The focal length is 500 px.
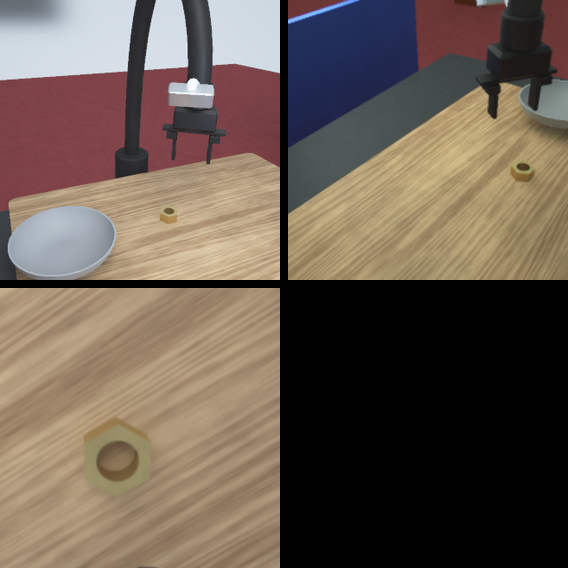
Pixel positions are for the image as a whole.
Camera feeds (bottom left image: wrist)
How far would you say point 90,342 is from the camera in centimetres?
24.7

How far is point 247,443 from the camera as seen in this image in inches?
10.60

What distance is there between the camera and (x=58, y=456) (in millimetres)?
258

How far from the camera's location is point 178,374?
256mm

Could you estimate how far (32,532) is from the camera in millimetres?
266

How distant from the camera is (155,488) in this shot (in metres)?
0.27

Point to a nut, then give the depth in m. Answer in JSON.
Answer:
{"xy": [122, 476], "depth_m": 0.254}

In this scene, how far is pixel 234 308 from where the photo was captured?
0.25 meters

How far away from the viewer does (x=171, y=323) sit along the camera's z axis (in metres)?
0.25
